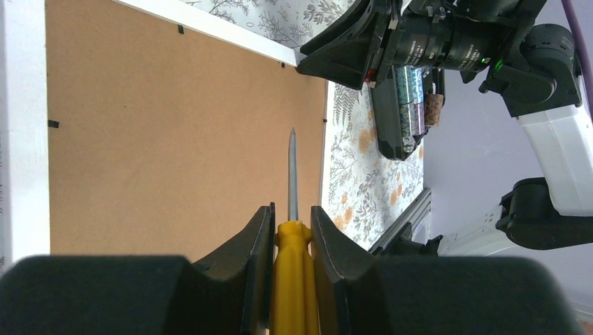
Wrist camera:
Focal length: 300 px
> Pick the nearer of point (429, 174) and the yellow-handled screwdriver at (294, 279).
the yellow-handled screwdriver at (294, 279)
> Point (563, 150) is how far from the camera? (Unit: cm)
around 34.0 cm
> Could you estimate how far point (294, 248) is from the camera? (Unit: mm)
around 111 mm
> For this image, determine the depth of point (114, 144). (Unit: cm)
around 21.5 cm
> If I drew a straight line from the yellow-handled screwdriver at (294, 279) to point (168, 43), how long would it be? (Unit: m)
around 0.222 m
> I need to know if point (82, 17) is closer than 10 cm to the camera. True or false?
false
